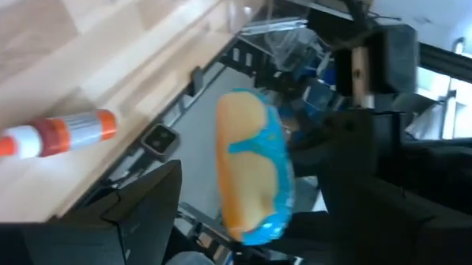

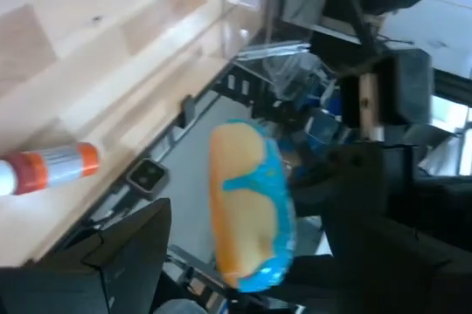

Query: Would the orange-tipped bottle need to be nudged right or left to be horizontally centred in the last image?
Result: Right
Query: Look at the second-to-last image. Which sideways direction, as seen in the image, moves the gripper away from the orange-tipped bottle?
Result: Right
